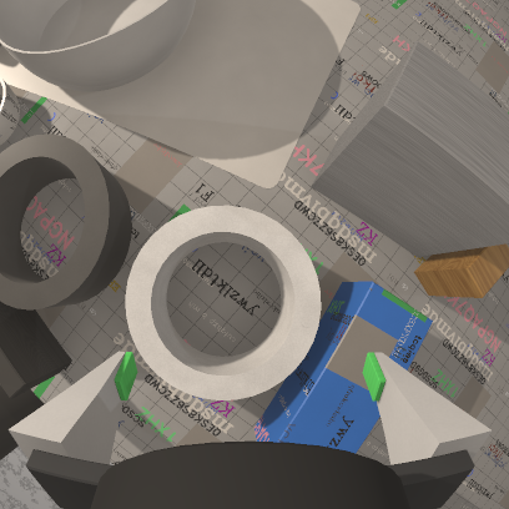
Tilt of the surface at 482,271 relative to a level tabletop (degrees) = 0
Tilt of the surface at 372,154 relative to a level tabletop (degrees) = 90
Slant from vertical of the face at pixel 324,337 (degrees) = 0
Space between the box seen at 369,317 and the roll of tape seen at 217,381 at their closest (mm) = 11
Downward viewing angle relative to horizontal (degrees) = 84
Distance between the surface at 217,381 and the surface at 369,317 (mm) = 88
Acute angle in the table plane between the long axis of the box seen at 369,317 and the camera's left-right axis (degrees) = 59
